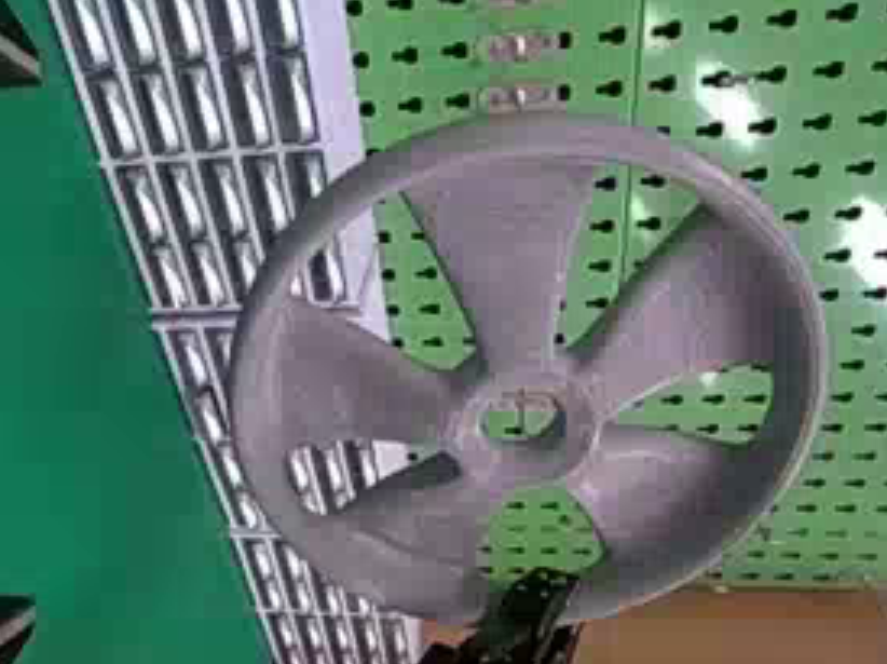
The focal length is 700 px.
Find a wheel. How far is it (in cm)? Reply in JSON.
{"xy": [717, 309], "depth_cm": 32.7}
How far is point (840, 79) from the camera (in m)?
0.652
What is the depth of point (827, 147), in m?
0.688
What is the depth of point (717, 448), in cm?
38.1
